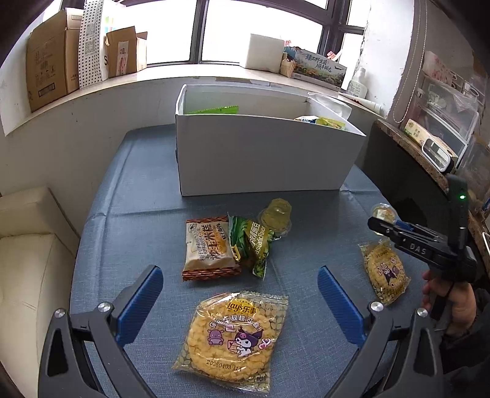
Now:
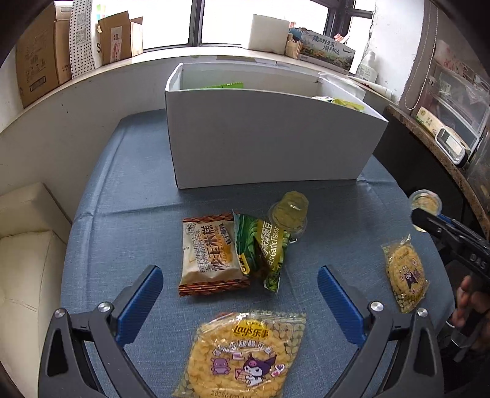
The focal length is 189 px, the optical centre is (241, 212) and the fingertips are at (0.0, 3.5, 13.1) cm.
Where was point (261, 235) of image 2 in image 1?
[250, 231]
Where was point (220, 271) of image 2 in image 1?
[217, 259]
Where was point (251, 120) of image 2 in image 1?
[244, 141]
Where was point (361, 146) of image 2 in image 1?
[341, 160]
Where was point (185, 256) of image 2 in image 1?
[188, 248]
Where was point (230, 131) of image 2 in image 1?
[227, 149]
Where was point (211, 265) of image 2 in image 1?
[209, 255]
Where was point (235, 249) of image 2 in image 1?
[229, 242]
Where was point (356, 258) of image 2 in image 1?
[336, 255]
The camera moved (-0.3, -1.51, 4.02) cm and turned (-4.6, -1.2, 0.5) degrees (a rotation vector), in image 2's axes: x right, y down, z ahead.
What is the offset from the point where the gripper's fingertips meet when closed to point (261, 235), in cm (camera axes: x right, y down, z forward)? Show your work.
Match in image 1: (250, 231)
Lens distortion: small
Without the rotation = (250, 231) rotated by (4.6, 1.2, -0.5) degrees = (254, 216)
Shift in y = 216 - 235 = -19 px
Pixels from centre = 216 - 212 = 4 px
Depth = (focal length * move down - pixels from centre * move ahead) / shift = (189 * (-1.51) - 4 * 4.02) / (-19) = (-285.39 - 16.08) / (-19) = -301.47 / (-19) = 15.9 cm
Right of the camera = (x - centre x) * depth / focal length = (261 - 241) * 15.9 / 189 = 1.7 cm
Down from the camera = (y - centre y) * depth / focal length = (235 - 212) * 15.9 / 189 = 1.9 cm
Offset = (right, down, depth) - fingertips = (1.7, 1.9, 15.9) - (0.0, 3.5, 13.1) = (1.7, -1.6, 2.8) cm
If I closed now, would that point be between the fingertips? no
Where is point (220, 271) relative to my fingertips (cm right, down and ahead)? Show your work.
Match in image 1: (217, 259)
Lens distortion: small
Without the rotation = (217, 259) rotated by (4.6, 1.2, -0.5) degrees = (222, 243)
Shift in y = 243 - 271 = -28 px
Pixels from centre = 243 - 212 = 31 px
Depth = (focal length * move down - pixels from centre * move ahead) / shift = (189 * (-1.51) - 31 * 4.02) / (-28) = (-285.39 - 124.62) / (-28) = -410.01 / (-28) = 14.6 cm
Right of the camera ≈ -1.7 cm
Down from the camera ≈ 4.8 cm
Offset = (right, down, depth) - fingertips = (-1.7, 4.8, 14.6) - (0.0, 3.5, 13.1) = (-1.7, 1.3, 1.5) cm
If I closed now, would that point be between the fingertips? maybe
